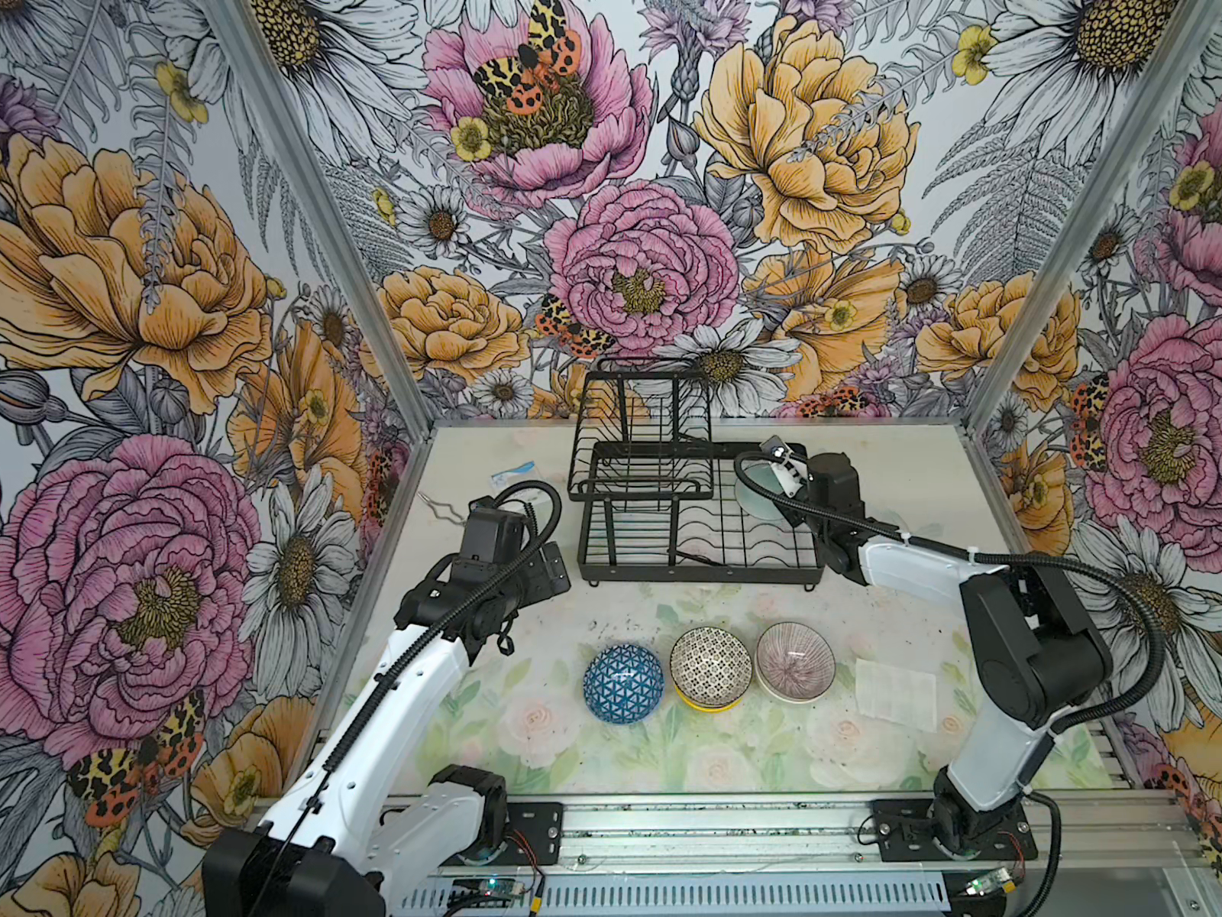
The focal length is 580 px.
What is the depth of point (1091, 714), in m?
0.51
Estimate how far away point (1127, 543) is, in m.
0.87
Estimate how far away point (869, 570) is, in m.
0.69
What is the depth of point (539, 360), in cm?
115.9
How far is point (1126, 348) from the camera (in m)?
0.87
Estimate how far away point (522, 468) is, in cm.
115.5
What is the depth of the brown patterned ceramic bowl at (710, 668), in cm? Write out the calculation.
Edges: (669, 668), (751, 668)
True size ≈ 11.9 cm
Size in the image = 751 - 669 = 82 px
Depth = focal length · true size / size in the image = 580 · 11.9 / 82 = 84.2 cm
